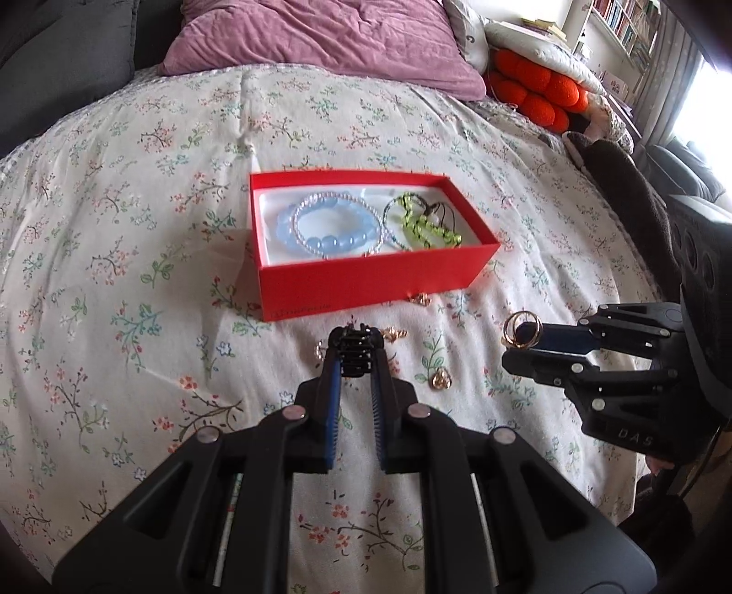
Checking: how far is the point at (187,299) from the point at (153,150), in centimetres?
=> 23.9 cm
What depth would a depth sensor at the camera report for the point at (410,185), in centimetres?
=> 24.0 cm
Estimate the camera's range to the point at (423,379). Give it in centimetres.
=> 18.5 cm
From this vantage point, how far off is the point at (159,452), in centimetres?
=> 11.3 cm
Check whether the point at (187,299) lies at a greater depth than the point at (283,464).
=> Yes
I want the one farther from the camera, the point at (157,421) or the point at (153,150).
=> The point at (153,150)
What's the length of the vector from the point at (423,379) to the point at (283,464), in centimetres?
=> 14.3 cm
